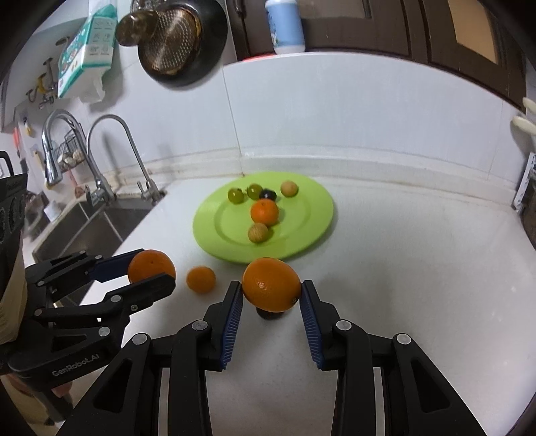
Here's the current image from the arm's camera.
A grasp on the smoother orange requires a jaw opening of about 3 cm.
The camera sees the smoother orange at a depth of 11 cm.
